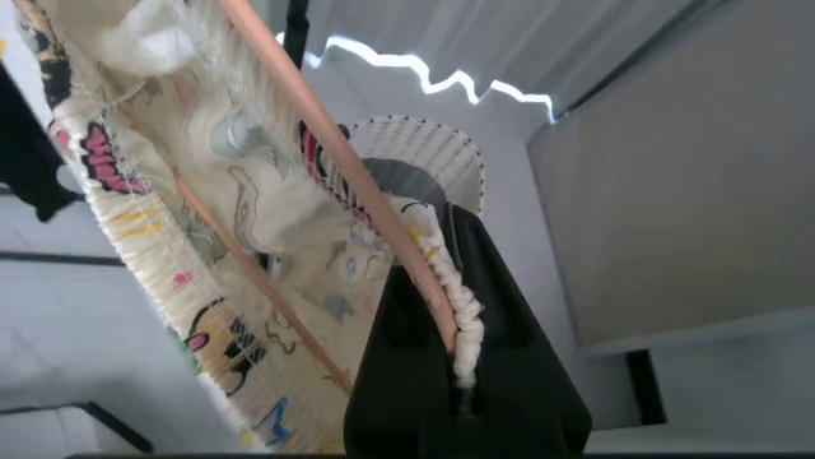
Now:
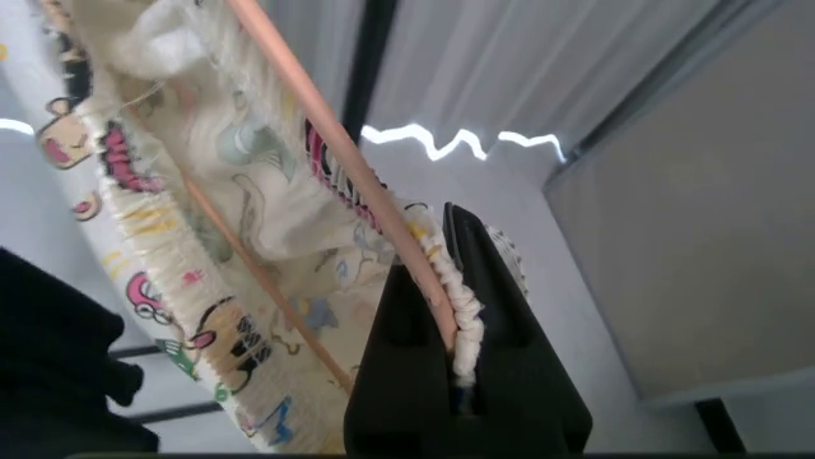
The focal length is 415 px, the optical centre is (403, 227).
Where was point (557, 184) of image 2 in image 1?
[539, 139]
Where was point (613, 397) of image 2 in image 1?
[554, 340]
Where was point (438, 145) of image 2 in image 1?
[433, 80]
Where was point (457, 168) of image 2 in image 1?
[450, 106]
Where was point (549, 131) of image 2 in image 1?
[544, 92]
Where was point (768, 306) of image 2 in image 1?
[707, 263]
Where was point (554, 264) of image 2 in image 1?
[523, 213]
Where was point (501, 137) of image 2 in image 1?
[494, 85]
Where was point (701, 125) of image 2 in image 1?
[682, 89]
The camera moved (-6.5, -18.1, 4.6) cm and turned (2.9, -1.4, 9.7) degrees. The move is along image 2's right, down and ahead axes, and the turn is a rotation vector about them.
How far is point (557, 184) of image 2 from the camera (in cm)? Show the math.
In image 1: (539, 139)
Lens distortion: small
With the camera's turn undone = (539, 139) rotated by (-2.9, 1.4, -9.7) degrees = (534, 138)
Parallax in y = 138 − 184 = -46 px
Pixels from centre = 138 − 227 = -89 px
Depth = (focal length × move down − pixels from centre × move ahead) ÷ parallax = (415 × (-18.1) − (-89) × 4.6) ÷ (-46) = (-7511.5 − (-409.4)) ÷ (-46) = -7102.1 ÷ (-46) = 154.4 cm
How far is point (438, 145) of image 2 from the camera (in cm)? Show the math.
In image 1: (433, 80)
Lens distortion: small
With the camera's turn undone = (433, 80) rotated by (-2.9, 1.4, -9.7) degrees = (420, 99)
Parallax in y = 99 − 145 = -46 px
Pixels from centre = 99 − 227 = -128 px
Depth = (focal length × move down − pixels from centre × move ahead) ÷ parallax = (415 × (-18.1) − (-128) × 4.6) ÷ (-46) = (-7511.5 − (-588.8)) ÷ (-46) = -6922.7 ÷ (-46) = 150.5 cm
